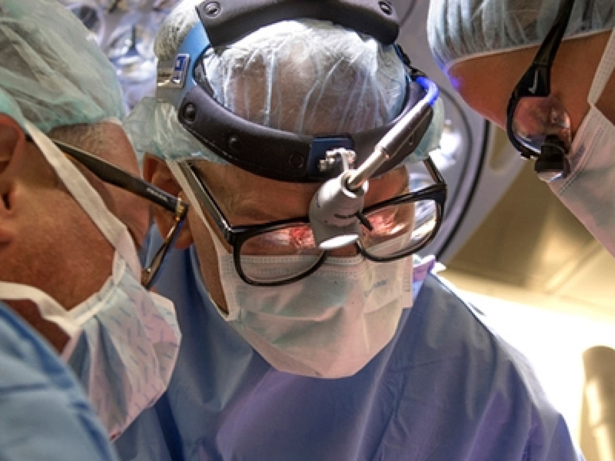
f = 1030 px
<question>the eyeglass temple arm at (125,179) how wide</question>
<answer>approx. 0.9 centimeters</answer>
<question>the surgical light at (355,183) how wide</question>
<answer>approx. 2.9 centimeters</answer>
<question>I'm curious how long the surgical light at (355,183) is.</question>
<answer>approx. 12.2 centimeters</answer>
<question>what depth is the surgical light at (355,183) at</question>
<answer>approx. 61.0 centimeters</answer>
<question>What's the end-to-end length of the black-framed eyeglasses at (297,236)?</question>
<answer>approx. 14.6 centimeters</answer>
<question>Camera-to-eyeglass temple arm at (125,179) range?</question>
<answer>approx. 55.6 centimeters</answer>
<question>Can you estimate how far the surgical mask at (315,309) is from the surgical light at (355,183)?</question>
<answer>approx. 11.1 centimeters</answer>
